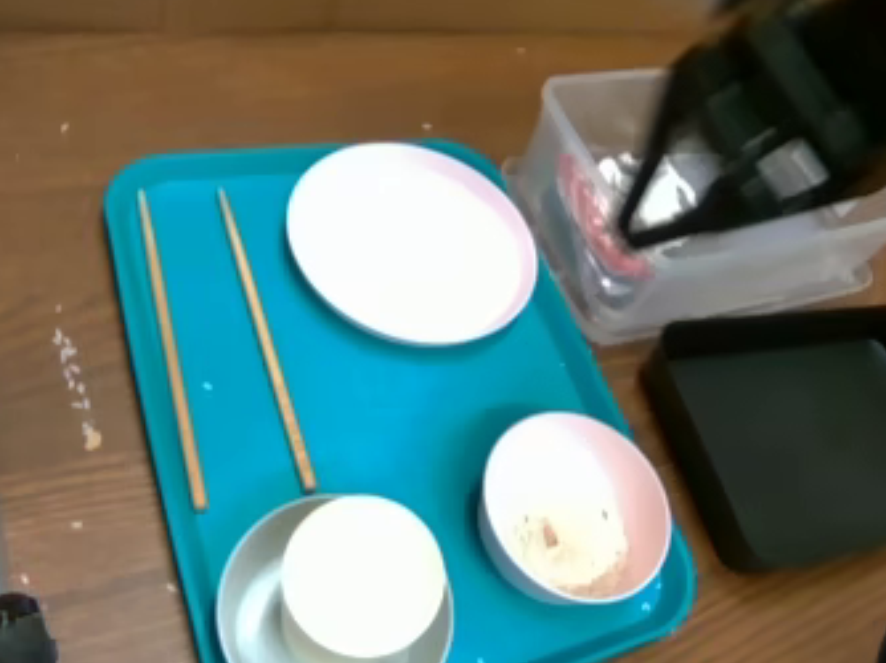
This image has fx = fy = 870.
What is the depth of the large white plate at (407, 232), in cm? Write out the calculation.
True size ≈ 18.5 cm
Edge pixels: (296, 186), (526, 301)
Size in the image = √((526 − 296)² + (301 − 186)²) = 257 px
Distance from the camera = focal length × true size ÷ size in the image = 870 × 18.5 ÷ 257 = 62.6 cm
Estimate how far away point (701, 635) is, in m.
0.540
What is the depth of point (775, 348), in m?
0.697
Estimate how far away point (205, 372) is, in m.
0.537
